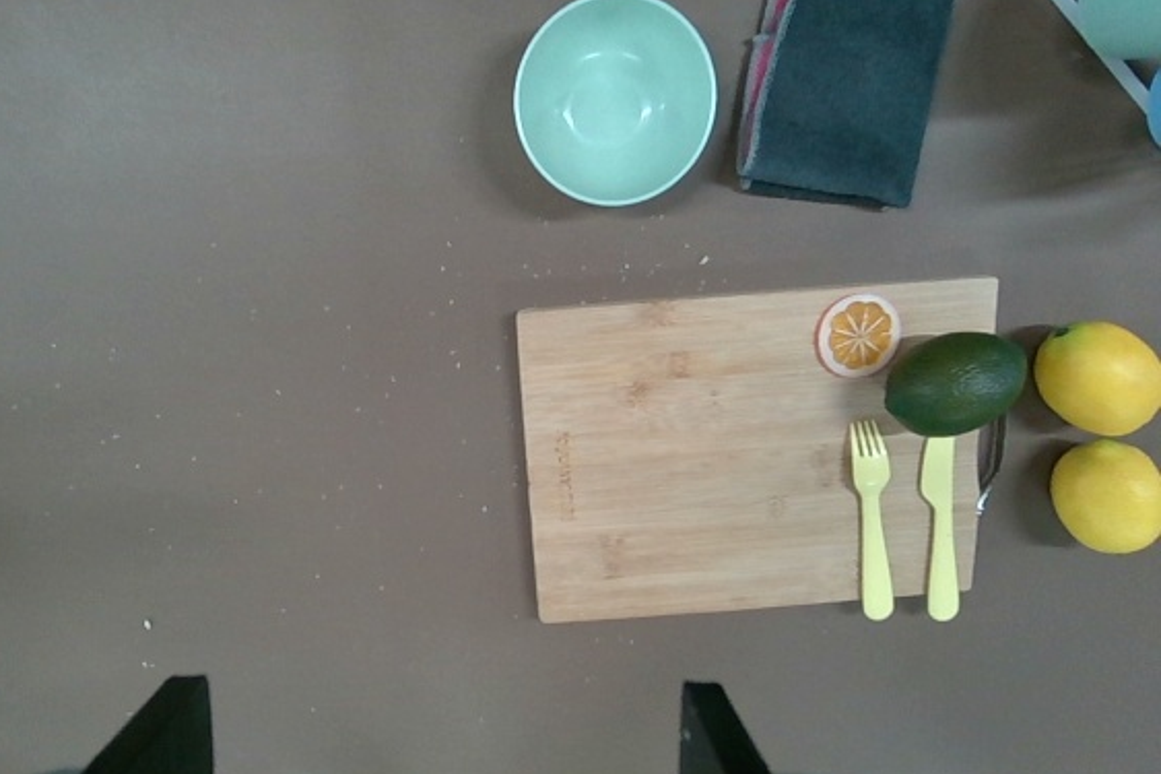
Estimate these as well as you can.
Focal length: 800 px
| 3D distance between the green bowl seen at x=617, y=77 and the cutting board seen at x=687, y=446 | 0.252 meters |
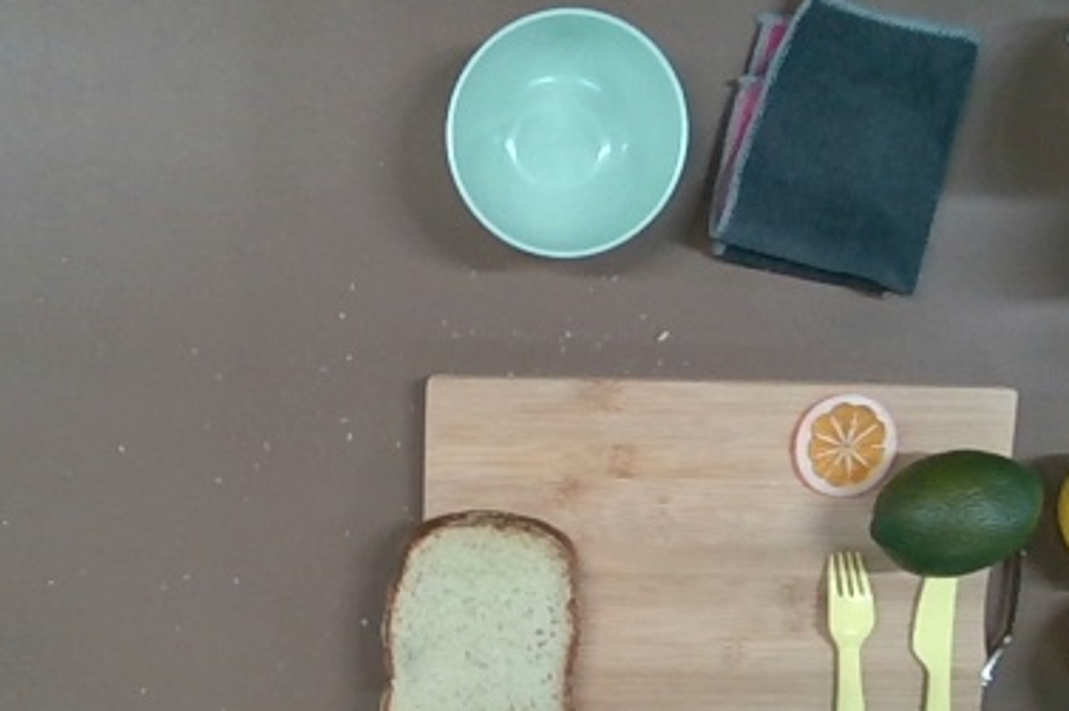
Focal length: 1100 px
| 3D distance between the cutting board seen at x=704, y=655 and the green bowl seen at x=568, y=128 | 0.306 meters |
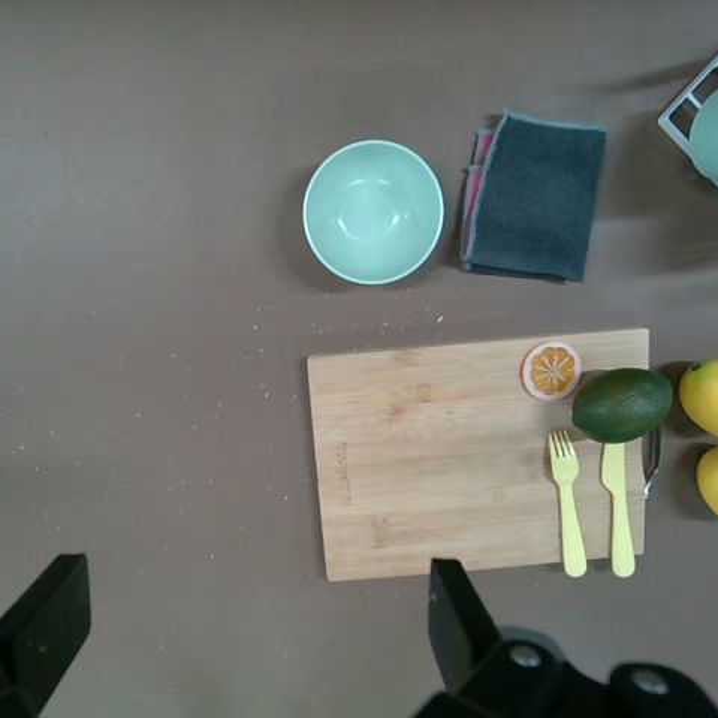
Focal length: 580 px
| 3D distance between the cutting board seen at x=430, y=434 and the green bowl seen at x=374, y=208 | 0.223 meters |
